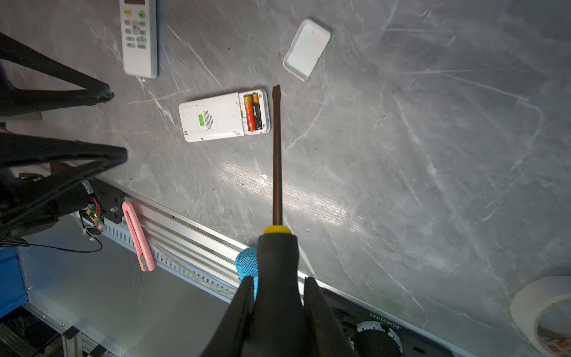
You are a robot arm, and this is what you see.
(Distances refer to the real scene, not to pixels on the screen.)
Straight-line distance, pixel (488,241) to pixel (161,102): 49 cm.
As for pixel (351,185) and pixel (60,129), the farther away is pixel (60,129).
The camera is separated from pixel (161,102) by 33 cm.
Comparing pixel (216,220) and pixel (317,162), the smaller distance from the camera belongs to pixel (317,162).
